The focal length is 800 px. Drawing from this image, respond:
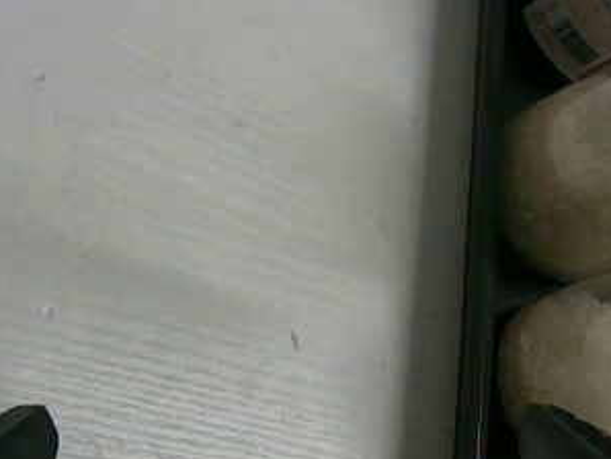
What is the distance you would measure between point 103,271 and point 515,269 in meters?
0.142

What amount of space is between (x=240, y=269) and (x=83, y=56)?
6.9cm

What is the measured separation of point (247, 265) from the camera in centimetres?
21.7

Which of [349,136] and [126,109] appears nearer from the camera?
[126,109]

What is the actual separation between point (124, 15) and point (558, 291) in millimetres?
153

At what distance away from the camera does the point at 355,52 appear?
0.268m

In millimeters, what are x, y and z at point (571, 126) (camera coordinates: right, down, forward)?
(82, -31, 253)

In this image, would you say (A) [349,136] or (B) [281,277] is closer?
(B) [281,277]

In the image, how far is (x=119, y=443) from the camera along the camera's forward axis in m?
0.182

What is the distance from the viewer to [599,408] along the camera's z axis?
220mm

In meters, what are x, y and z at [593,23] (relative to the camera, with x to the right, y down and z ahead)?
(0.102, -0.072, 0.293)

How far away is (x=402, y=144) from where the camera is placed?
264 mm

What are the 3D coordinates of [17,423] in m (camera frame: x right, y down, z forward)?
(-0.049, 0.033, 0.132)

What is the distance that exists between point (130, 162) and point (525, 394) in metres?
0.133

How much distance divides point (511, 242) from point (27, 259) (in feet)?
0.513

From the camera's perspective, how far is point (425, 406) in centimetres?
23.2

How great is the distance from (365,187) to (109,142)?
80mm

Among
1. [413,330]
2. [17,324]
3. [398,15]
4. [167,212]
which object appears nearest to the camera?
[17,324]

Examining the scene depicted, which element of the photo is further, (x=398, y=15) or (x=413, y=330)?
(x=398, y=15)

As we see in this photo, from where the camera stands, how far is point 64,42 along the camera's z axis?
21.3 cm

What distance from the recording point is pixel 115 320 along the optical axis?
0.632 ft

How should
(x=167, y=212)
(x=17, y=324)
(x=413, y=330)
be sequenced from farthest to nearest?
1. (x=413, y=330)
2. (x=167, y=212)
3. (x=17, y=324)

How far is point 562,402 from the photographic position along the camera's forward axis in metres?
0.228
